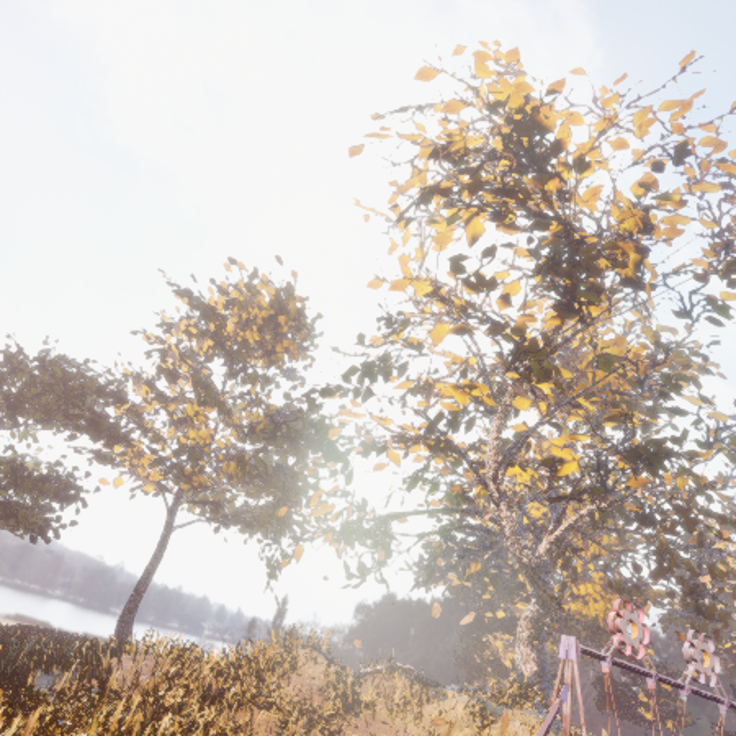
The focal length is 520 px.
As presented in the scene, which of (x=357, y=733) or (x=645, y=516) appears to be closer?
(x=357, y=733)

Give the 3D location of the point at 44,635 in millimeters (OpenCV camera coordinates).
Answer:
(-21727, 17957, 33639)

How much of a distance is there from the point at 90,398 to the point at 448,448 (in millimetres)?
29256

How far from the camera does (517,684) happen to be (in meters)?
27.8

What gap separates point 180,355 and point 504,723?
43.3 meters

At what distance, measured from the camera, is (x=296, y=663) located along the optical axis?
2275 cm

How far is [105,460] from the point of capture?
3925cm

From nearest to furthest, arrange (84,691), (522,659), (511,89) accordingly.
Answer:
(511,89) < (84,691) < (522,659)

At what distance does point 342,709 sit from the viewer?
69.4ft

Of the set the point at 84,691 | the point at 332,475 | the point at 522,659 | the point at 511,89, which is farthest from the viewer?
the point at 332,475

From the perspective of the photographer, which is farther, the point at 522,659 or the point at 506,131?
the point at 522,659

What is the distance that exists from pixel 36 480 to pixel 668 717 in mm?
58887

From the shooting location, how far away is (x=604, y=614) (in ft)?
166

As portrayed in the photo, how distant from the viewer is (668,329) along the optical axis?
93.1 feet

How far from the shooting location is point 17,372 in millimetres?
35883

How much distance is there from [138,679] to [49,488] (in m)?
18.8

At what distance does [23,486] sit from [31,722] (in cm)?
2666

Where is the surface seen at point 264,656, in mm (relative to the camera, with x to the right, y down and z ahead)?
(-4728, 13002, 23059)

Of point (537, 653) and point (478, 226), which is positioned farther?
point (537, 653)

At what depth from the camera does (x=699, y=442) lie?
886 inches

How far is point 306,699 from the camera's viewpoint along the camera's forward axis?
2120 cm

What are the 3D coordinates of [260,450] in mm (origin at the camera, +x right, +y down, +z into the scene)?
(-8386, 6424, 39929)

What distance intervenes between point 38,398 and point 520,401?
3180cm
